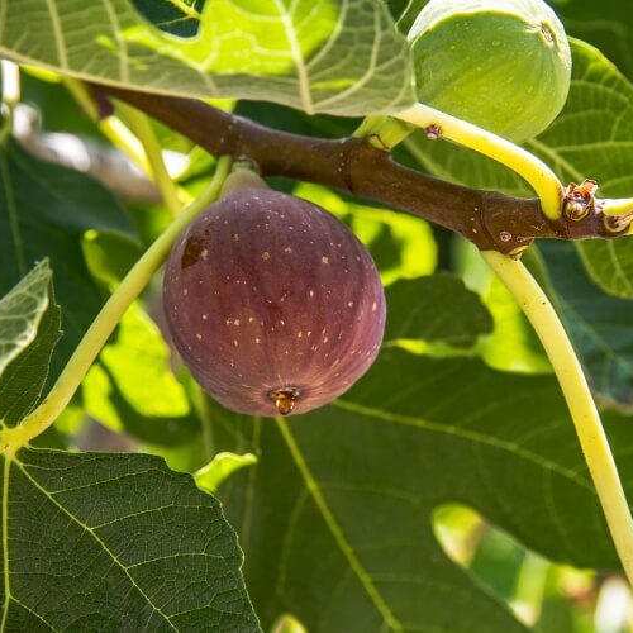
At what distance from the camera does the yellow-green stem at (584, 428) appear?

That's 45.9 cm.

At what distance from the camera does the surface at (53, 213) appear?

That's 59.3 cm.

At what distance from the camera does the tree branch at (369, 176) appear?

That's 46.3 cm.

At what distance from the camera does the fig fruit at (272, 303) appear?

That's 43.3 cm.

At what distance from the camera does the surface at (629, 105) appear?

That's 51.2 cm.

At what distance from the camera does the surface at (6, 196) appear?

That's 58.4 cm.

